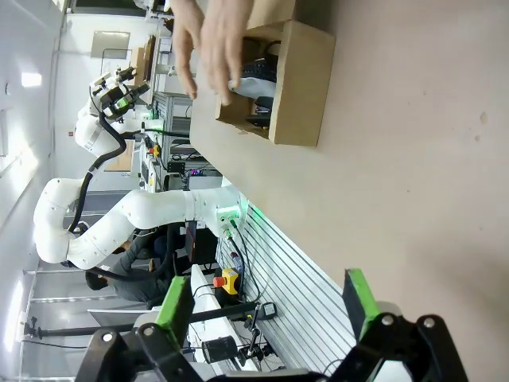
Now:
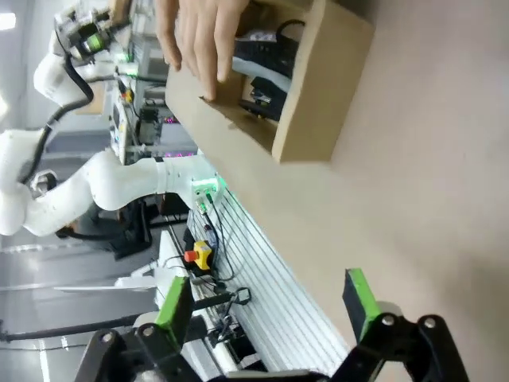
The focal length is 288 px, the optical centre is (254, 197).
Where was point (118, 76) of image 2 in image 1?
[145, 132]
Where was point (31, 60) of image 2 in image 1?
[57, 122]
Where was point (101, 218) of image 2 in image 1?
[134, 268]
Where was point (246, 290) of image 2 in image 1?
[271, 304]
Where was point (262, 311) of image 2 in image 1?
[288, 323]
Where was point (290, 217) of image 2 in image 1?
[296, 203]
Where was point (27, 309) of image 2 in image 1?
[57, 356]
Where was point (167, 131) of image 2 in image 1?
[194, 183]
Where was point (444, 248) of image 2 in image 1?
[413, 180]
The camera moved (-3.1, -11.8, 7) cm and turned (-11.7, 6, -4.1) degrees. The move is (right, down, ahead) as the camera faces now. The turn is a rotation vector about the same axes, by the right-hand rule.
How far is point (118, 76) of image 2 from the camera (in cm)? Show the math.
In image 1: (145, 132)
Lens distortion: too large to triangulate
Depth ≈ 187.8 cm
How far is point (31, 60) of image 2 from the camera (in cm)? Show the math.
In image 1: (57, 122)
Lens distortion: too large to triangulate
Depth ≈ 379.1 cm
